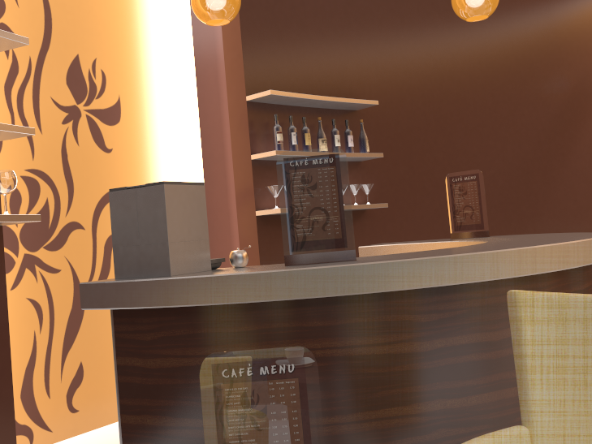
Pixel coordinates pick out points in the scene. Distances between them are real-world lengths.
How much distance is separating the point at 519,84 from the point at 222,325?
5.77 m

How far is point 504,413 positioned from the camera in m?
2.56

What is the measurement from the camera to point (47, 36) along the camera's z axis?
4781 mm

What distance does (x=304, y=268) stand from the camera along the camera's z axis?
2.36 metres

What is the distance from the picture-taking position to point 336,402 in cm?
240

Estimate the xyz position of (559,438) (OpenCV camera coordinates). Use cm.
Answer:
(66, 55, 188)

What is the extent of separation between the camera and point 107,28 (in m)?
5.26

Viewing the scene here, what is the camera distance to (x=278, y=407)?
1274 mm

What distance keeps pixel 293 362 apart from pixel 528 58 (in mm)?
6836

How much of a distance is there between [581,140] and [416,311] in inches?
230

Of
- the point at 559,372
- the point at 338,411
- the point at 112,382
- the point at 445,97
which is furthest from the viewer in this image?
the point at 445,97

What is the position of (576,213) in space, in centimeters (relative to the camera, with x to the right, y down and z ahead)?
(285, -9, 753)

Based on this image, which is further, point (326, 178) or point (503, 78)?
point (503, 78)

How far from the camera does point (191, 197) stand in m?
2.68

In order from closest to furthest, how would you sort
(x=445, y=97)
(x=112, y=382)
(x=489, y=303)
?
(x=489, y=303)
(x=112, y=382)
(x=445, y=97)

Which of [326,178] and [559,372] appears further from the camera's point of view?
[326,178]

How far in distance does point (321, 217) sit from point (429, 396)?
713mm

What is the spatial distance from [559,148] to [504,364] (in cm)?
544

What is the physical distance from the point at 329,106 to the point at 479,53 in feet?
6.75

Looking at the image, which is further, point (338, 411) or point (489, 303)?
point (489, 303)

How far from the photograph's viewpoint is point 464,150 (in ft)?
22.9

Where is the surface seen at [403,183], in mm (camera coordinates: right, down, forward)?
(962, -346, 6558)

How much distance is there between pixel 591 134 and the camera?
7.65m
